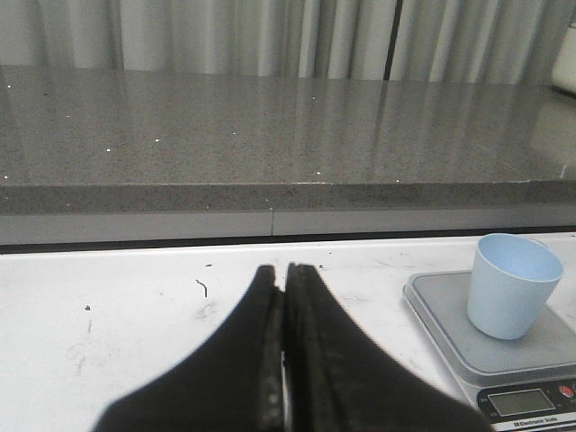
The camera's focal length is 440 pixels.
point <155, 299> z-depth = 50 cm.
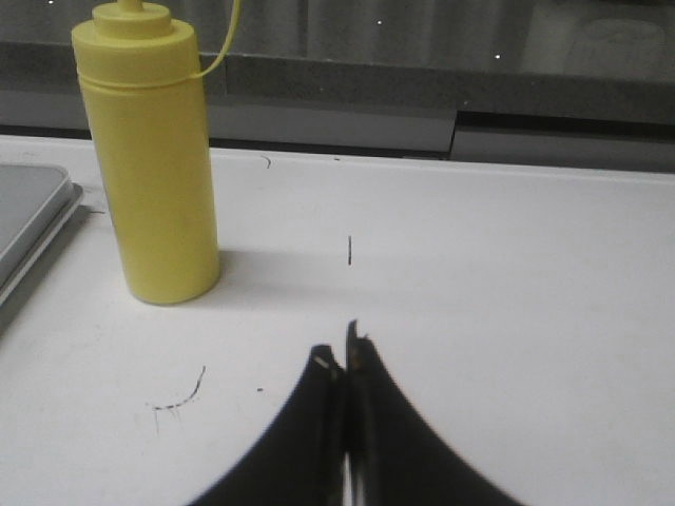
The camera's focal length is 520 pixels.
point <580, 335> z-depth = 33 cm.
